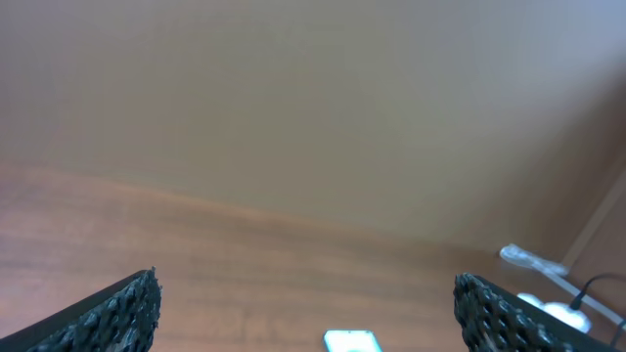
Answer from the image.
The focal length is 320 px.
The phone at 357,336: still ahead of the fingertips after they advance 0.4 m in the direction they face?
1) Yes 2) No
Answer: 2
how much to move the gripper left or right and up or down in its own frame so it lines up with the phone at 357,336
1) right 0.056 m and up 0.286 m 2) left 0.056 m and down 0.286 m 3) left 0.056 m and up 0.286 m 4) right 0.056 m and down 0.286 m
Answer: 4
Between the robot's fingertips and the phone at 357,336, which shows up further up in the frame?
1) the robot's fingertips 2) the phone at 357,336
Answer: 1
